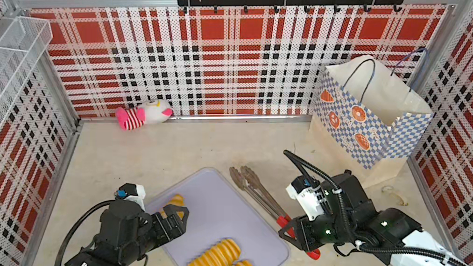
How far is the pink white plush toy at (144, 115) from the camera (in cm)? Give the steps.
True size ≈ 18.7 cm
Opposite edges: (117, 121), (172, 109)
Size in the image = √((172 − 117)² + (121 − 109)²) = 56 px
Focal length ≈ 340 px
Distance = focal length × true size ÷ size in the image = 340 × 18.7 ÷ 56 = 113.5 cm
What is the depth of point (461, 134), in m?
0.950
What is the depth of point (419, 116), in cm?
86.5
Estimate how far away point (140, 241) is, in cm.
65.3
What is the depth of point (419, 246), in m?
0.513
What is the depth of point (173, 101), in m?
1.240
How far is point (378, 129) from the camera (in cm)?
87.2
